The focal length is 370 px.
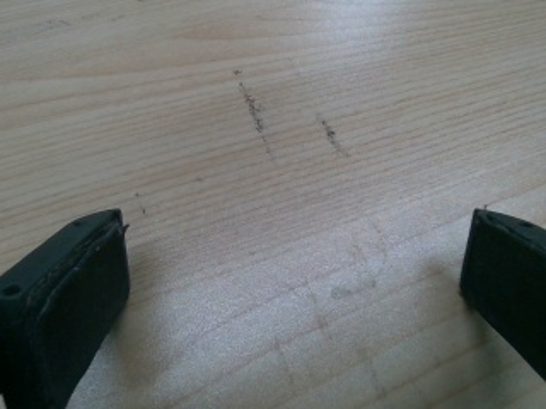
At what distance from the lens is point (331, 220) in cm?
11.0

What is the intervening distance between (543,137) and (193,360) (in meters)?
0.130

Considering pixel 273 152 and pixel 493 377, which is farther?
pixel 273 152

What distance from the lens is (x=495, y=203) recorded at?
4.49 inches

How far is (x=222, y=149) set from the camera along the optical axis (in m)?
0.121

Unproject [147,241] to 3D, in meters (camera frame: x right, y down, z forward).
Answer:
(-0.037, 0.011, 0.106)

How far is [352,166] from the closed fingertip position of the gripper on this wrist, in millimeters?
29

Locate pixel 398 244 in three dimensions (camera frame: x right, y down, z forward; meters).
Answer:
(0.036, 0.011, 0.107)

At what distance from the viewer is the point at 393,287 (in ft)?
0.334

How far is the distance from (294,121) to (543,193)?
0.080m

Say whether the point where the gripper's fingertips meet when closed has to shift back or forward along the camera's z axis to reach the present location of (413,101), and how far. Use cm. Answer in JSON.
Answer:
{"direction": "forward", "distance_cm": 1.8}

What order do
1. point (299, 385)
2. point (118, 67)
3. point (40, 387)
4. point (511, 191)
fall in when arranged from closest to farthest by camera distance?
point (40, 387), point (299, 385), point (511, 191), point (118, 67)

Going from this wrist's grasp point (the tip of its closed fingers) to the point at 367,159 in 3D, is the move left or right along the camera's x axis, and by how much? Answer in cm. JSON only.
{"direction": "right", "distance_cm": 2.6}

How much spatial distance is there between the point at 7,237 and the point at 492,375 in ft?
0.448

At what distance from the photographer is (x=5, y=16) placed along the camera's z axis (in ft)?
0.487

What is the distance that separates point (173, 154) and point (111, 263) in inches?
2.01

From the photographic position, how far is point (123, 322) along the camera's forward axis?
0.313 ft

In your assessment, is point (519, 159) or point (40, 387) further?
point (519, 159)

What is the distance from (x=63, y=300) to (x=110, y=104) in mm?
88

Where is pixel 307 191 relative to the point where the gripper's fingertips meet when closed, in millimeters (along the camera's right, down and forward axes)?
(7, -11, 1)

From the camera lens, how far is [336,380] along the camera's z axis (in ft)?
0.298

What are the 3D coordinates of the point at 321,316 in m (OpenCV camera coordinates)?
(0.013, 0.029, 0.098)

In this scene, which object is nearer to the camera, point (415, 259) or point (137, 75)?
point (415, 259)

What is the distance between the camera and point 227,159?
0.119 m

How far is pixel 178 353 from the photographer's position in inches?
3.64

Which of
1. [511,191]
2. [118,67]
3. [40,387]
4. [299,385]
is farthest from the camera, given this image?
[118,67]

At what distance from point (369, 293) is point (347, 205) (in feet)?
0.088
